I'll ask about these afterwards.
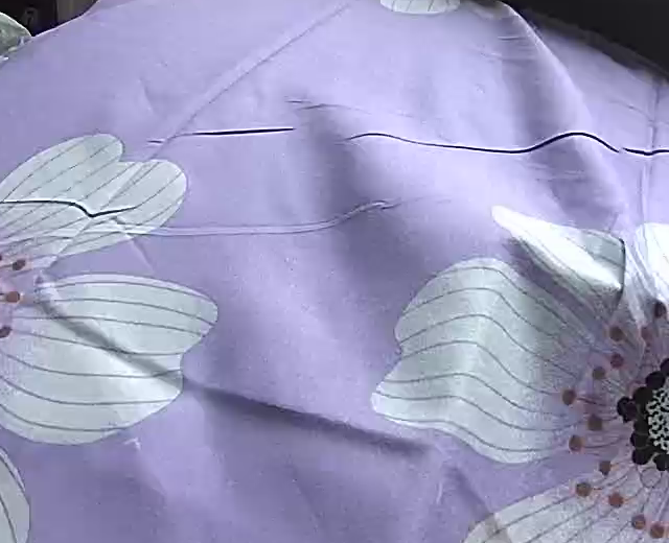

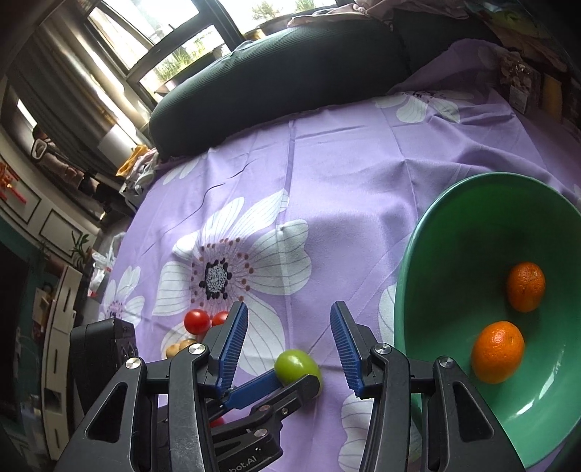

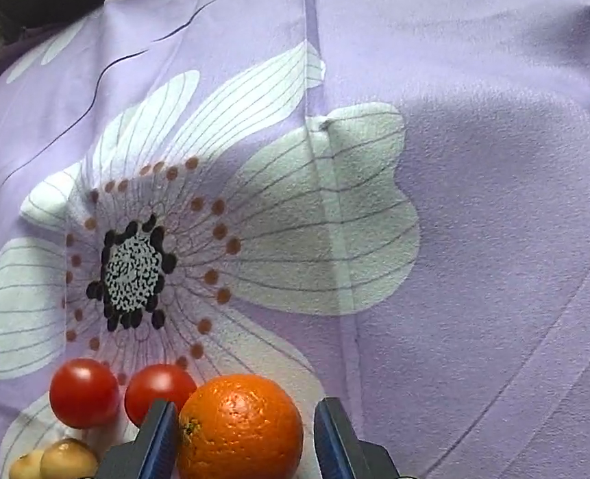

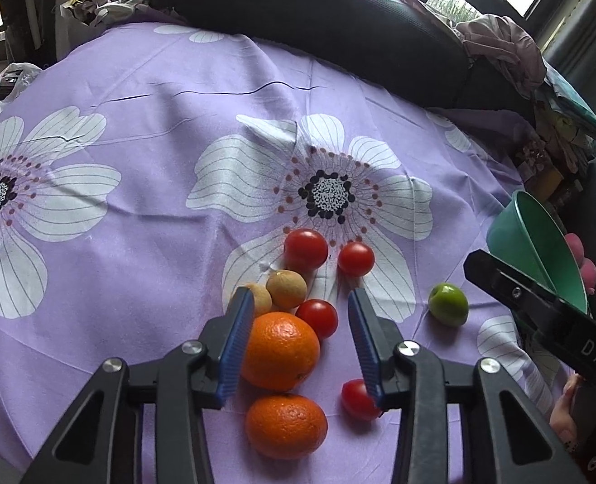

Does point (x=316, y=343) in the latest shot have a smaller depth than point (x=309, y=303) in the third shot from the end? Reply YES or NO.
YES.
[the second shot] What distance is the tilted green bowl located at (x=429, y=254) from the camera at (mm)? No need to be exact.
132 mm.
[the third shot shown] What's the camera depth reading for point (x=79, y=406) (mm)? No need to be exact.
146 mm.
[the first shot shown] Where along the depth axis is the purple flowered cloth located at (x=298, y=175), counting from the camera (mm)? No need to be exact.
303 mm.
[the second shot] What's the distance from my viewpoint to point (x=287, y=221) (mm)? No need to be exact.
236 mm.
